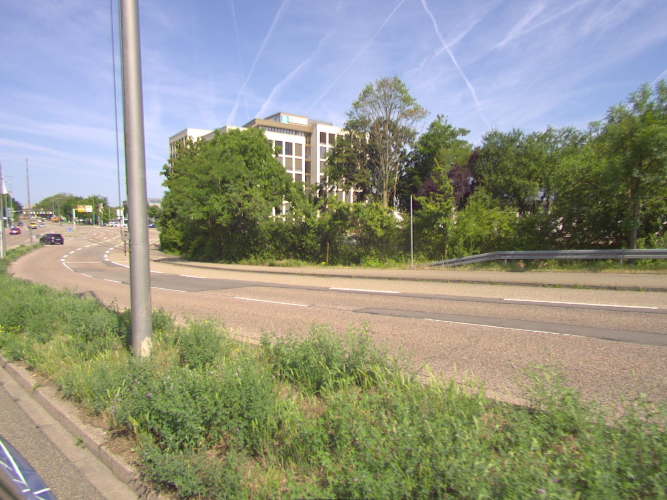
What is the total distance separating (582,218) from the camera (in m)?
20.4

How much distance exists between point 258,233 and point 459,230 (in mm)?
14172

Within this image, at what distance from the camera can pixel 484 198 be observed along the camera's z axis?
94.9 ft

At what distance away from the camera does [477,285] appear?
14026 mm

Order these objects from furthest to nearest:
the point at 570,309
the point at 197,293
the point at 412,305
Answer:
the point at 197,293
the point at 412,305
the point at 570,309

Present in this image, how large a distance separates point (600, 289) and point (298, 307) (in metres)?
8.62

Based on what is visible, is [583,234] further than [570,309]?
Yes

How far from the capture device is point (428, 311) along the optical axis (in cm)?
828

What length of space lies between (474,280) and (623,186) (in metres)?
5.99

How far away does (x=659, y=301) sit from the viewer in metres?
8.99

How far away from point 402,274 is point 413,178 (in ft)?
89.4

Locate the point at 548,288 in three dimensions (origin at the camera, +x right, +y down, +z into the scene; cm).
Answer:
(637, 112, 1225)

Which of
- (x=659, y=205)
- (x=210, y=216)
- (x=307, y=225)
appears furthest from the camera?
(x=210, y=216)

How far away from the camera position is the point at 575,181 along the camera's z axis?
1944 cm

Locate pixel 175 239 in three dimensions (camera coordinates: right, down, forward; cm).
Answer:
(-1852, -121, 4900)

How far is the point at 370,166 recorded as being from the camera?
4816 centimetres

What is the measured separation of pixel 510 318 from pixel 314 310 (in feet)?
12.6

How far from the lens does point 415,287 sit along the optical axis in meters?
13.8

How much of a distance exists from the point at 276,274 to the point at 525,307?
15.1 m

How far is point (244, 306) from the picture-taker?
957 centimetres

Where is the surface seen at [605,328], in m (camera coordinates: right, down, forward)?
(4.11, 1.15, 6.27)

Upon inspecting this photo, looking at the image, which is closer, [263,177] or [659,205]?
[659,205]

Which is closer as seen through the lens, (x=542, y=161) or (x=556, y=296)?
(x=556, y=296)
